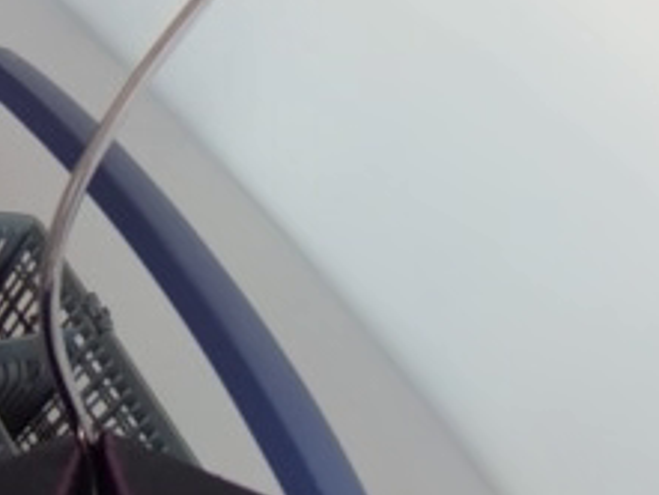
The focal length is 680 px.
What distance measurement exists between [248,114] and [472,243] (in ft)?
0.98

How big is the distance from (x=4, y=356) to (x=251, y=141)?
578 mm

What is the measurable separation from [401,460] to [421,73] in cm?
39.1

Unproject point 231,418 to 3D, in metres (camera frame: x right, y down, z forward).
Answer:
(-0.069, 0.125, 0.483)

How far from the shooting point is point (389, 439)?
2.052ft

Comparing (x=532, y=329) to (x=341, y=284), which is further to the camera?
(x=341, y=284)

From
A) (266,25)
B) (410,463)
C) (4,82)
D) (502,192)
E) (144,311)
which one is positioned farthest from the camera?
(266,25)

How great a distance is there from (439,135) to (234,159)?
0.25 m

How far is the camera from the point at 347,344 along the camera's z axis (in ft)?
2.30

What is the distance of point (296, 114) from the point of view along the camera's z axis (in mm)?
769

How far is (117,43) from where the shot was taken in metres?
0.84

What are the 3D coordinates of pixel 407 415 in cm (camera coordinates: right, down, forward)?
(8.6, 16.9, 68.5)

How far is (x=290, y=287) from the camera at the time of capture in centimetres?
69.7

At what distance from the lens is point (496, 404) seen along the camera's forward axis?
72.4 centimetres

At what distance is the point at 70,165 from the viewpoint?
166 mm

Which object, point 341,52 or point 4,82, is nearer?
point 4,82

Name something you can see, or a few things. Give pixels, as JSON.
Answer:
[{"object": "fork", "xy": [96, 144]}]

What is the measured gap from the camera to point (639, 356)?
0.66 metres
